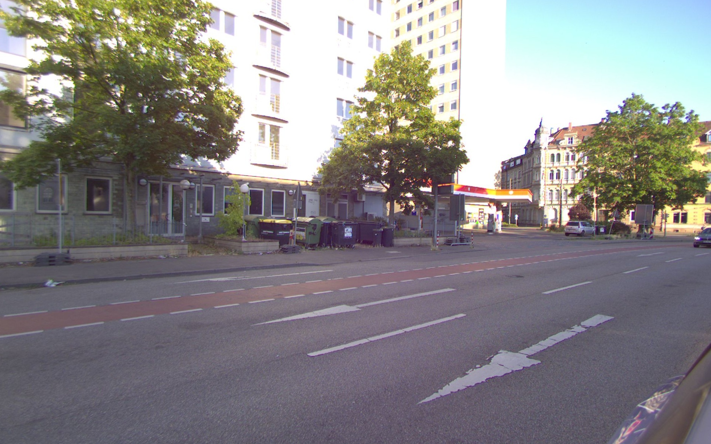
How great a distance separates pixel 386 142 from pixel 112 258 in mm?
12438

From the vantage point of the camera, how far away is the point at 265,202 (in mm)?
22429

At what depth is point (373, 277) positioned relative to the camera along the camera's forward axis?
10099mm

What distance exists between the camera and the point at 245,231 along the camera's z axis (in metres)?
15.5

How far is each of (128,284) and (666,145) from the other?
5156cm

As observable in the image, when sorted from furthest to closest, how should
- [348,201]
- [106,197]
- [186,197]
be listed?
[348,201]
[186,197]
[106,197]

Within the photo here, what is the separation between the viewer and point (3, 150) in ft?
47.0

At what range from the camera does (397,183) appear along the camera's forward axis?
2451 cm

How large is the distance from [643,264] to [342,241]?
12.0 m

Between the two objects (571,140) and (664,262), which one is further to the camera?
(571,140)

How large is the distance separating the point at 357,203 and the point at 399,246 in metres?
8.15

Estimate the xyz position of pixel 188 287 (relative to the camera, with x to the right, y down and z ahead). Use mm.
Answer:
(-3772, 1431, 8414)

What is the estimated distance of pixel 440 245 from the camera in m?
21.8

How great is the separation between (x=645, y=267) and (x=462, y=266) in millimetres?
6300

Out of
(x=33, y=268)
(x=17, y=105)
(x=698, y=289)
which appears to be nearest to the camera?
(x=698, y=289)

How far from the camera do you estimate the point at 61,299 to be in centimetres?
702

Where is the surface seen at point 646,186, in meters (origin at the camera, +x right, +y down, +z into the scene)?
(34.53, -4.04, 45.09)

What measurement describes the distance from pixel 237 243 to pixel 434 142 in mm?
12063

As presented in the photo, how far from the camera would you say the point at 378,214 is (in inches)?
1029

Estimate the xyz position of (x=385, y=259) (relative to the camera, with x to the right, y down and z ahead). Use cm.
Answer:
(125, 149, 1556)

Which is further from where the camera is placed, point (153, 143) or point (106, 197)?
point (106, 197)

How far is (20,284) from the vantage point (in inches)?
335

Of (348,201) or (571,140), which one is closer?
(348,201)
